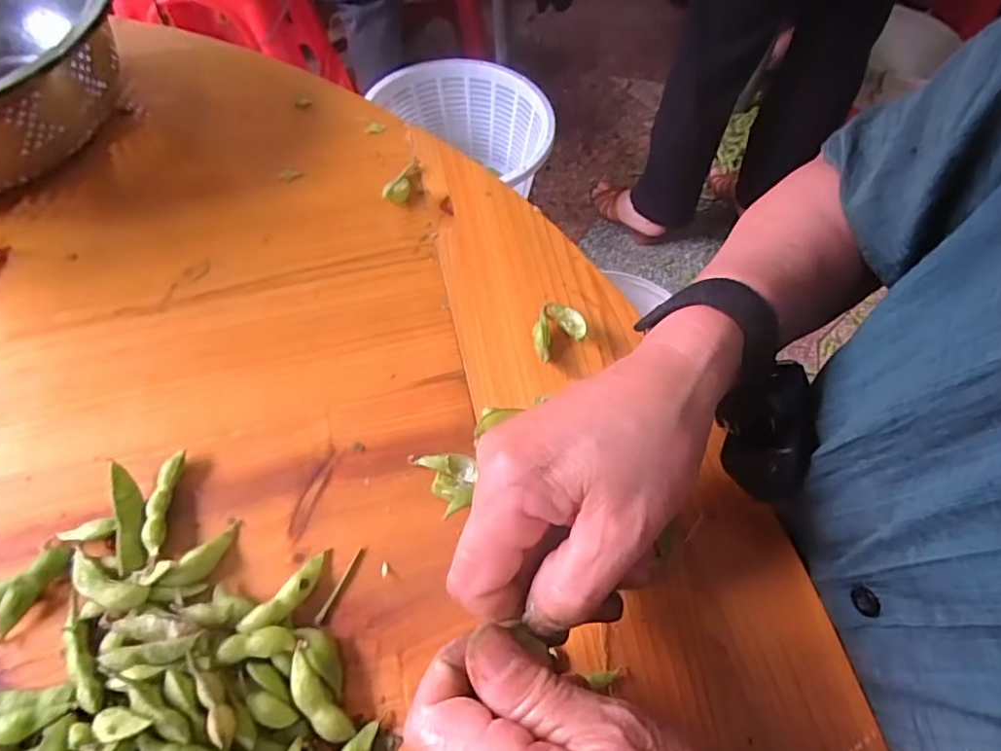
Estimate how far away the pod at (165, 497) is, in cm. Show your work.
Opposite edges: (178, 450), (150, 559)
Actual size ≈ 5.3 cm
Size in the image = √((178 − 150)² + (559 − 450)²) = 113 px
Focal length ≈ 560 px
Distance = focal length × actual size / size in the image = 560 × 5.3 / 113 = 26.3 cm
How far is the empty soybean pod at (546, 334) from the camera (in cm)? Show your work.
Opposite edges: (534, 348), (583, 316)
Actual size ≈ 3.3 cm
Size in the image = √((583 − 534)² + (348 − 316)²) = 59 px
Distance = focal length × actual size / size in the image = 560 × 3.3 / 59 = 31.3 cm
